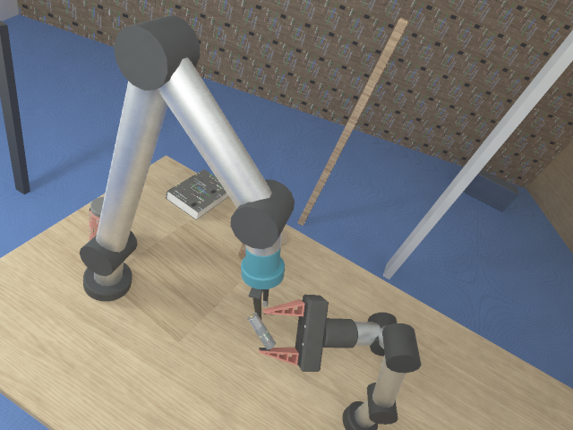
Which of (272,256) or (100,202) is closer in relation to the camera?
(272,256)

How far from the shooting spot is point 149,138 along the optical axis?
2.055 ft

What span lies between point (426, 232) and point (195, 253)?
1533mm

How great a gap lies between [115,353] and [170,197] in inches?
21.18

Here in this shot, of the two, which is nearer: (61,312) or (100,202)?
(61,312)

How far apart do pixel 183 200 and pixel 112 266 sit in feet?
1.390

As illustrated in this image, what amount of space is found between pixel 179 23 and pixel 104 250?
19.76 inches

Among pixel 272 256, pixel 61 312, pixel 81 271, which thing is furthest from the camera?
pixel 81 271

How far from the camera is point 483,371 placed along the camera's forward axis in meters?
1.164

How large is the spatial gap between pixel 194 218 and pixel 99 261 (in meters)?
0.422

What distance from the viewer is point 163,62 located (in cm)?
50.7

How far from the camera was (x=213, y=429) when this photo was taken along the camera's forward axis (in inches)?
31.13

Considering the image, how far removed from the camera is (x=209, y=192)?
1278 millimetres

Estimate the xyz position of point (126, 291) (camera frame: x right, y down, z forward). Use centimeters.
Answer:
(-40.2, 19.3, 93.4)

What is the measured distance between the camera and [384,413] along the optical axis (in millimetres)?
795

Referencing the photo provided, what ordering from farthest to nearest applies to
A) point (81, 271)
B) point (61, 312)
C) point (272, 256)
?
1. point (81, 271)
2. point (61, 312)
3. point (272, 256)

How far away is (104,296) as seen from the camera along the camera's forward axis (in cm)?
89.1

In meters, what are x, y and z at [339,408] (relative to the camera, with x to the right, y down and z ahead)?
(0.128, 0.466, 0.923)

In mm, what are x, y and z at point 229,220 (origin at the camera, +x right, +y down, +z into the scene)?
(-191, 20, 1262)

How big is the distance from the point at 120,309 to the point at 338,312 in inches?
23.98

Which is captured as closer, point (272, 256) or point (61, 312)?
point (272, 256)

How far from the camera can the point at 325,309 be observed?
715 mm

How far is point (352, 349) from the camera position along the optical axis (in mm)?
1057
